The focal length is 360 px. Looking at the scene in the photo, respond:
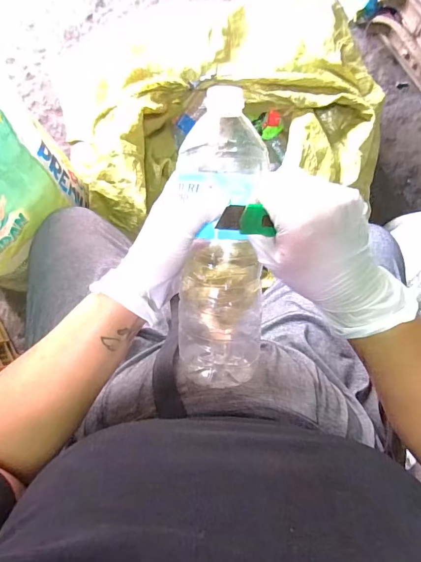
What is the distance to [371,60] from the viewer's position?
1053 millimetres

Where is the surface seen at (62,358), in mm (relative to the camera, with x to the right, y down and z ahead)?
(-117, 61, 287)

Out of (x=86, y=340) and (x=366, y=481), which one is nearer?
(x=366, y=481)

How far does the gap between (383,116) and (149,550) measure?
3.872 feet

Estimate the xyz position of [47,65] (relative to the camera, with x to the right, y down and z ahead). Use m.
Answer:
(-0.446, -0.590, 0.996)

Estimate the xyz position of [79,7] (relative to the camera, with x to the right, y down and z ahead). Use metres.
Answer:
(-0.369, -0.774, 1.027)

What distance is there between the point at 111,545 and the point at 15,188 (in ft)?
1.52

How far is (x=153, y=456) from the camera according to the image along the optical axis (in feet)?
0.68

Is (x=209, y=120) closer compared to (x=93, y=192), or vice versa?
(x=209, y=120)

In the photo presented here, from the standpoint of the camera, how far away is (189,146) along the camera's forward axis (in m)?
0.30

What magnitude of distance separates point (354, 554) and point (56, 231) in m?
0.47

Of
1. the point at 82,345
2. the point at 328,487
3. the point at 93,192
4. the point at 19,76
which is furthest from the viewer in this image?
the point at 19,76

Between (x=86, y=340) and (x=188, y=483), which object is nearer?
(x=188, y=483)

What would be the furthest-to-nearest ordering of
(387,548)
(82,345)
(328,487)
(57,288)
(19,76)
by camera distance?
(19,76), (57,288), (82,345), (328,487), (387,548)

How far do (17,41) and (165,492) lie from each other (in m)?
1.23

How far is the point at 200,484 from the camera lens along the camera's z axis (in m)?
0.20

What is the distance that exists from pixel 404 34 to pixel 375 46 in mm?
85

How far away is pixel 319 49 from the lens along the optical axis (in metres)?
0.78

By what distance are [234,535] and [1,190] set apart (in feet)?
1.52

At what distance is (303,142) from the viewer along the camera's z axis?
0.77 m

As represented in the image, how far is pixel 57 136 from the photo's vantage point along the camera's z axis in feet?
3.22

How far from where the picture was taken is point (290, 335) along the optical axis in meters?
0.45

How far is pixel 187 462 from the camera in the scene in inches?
8.09
